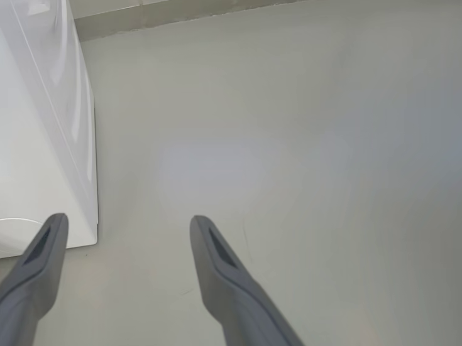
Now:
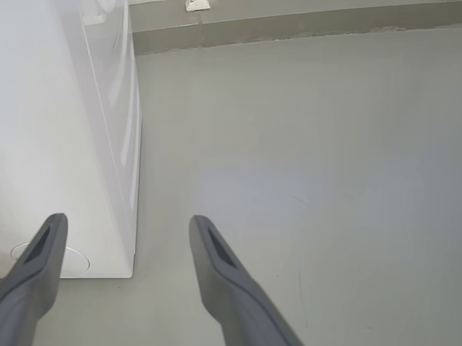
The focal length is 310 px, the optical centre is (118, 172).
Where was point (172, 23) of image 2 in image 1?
[115, 6]
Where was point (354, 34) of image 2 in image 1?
[284, 4]
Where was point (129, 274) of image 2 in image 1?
[93, 241]
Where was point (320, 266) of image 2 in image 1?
[258, 211]
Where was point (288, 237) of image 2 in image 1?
[230, 190]
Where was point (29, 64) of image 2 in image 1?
out of view
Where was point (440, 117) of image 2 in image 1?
[357, 72]
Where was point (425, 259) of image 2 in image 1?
[345, 193]
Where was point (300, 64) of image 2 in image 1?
[236, 36]
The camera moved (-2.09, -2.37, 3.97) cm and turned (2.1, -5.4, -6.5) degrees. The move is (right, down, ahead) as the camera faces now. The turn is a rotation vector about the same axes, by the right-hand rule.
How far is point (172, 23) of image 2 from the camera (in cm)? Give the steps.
Match in image 1: (115, 6)
Lens distortion: small
Without the rotation = (115, 6) rotated by (-2.1, 5.4, 6.5) degrees = (162, 22)
Parallax in x = 162 − 172 = -10 px
Pixels from centre = 162 − 118 = 44 px
Depth = (focal length × move right − pixels from centre × move ahead) / parallax = (310 × (-2.09) − 44 × 3.97) / (-10) = (-647.9 − 174.68) / (-10) = -822.58 / (-10) = 82.3 cm
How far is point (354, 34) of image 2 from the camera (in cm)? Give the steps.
Match in image 1: (284, 4)
Lens distortion: too large to triangulate
Depth ≈ 81.2 cm
